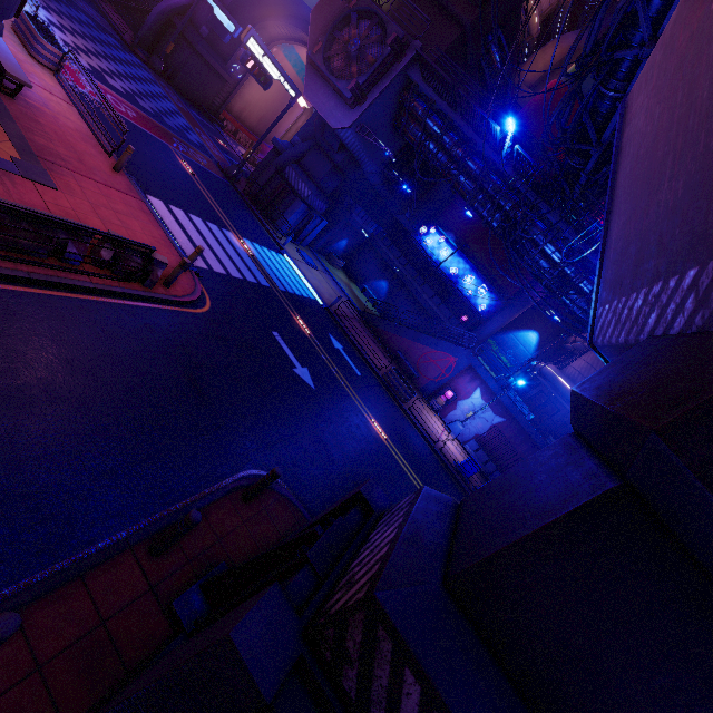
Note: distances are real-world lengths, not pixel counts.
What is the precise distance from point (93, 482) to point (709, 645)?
24.9ft

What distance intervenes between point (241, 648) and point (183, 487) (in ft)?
15.0

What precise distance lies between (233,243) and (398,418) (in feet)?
40.7

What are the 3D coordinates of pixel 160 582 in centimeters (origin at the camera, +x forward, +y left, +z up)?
(538, 295, -341)

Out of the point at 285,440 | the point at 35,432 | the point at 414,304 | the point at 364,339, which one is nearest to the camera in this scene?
the point at 35,432

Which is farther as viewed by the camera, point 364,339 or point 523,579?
point 364,339

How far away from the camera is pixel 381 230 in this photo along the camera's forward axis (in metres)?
36.8

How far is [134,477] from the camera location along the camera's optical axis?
631 centimetres

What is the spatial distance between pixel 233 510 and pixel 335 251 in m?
28.7

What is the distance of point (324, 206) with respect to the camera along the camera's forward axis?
26.9 metres

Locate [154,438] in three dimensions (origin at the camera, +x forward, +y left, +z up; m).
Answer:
(7.13, 4.04, -1.64)

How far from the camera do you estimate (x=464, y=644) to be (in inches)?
130

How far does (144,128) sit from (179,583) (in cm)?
2191

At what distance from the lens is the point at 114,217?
10.8 meters

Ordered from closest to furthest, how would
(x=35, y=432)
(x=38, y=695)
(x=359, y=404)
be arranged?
(x=38, y=695)
(x=35, y=432)
(x=359, y=404)

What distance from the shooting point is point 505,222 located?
20031 mm

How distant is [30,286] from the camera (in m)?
7.23

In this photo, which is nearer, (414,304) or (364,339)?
(364,339)

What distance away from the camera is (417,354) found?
26875 millimetres

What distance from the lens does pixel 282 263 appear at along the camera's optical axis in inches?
860

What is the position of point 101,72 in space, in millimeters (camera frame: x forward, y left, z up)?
(19297, 13779, 15347)

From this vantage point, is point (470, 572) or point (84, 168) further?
point (84, 168)

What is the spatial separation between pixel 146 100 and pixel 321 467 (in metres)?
25.6
